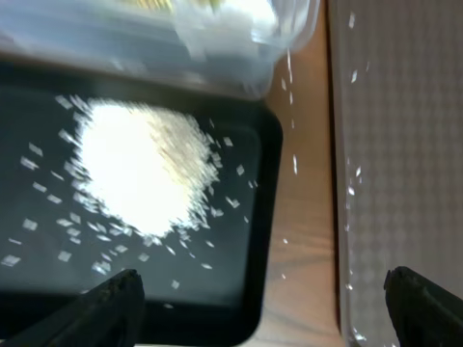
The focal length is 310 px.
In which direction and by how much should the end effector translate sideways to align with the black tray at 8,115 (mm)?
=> 203 millimeters left
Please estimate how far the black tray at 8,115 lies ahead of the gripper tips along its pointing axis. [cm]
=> 17.1 centimeters
